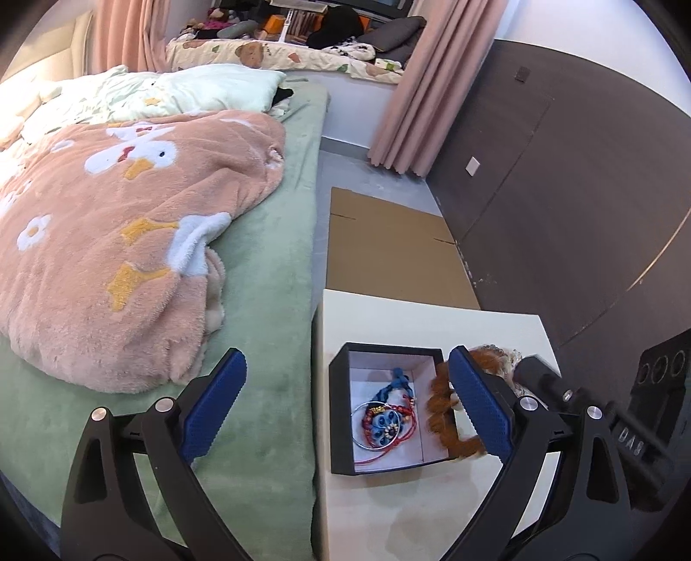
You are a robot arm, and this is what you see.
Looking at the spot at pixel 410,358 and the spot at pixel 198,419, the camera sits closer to the spot at pixel 198,419.
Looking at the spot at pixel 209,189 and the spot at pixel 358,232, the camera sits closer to the spot at pixel 209,189.
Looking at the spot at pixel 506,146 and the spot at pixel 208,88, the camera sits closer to the spot at pixel 208,88.
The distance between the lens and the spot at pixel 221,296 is 0.284 m.
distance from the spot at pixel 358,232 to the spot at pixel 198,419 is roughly 1.131 m
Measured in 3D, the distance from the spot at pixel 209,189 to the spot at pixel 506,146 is 1.267 m.
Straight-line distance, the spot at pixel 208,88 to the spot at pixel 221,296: 0.629 m.
